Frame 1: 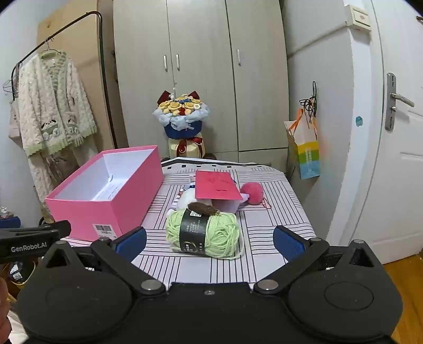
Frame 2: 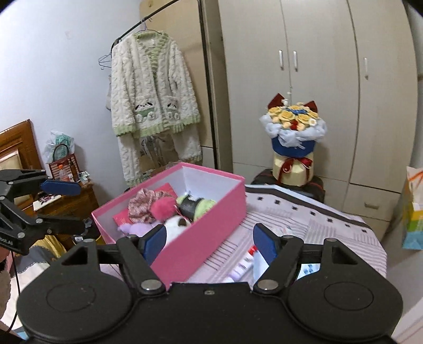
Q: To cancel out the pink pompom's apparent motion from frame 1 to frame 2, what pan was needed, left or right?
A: left
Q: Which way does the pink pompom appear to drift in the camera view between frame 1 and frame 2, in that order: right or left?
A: left
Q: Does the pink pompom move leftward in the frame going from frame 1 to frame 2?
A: yes
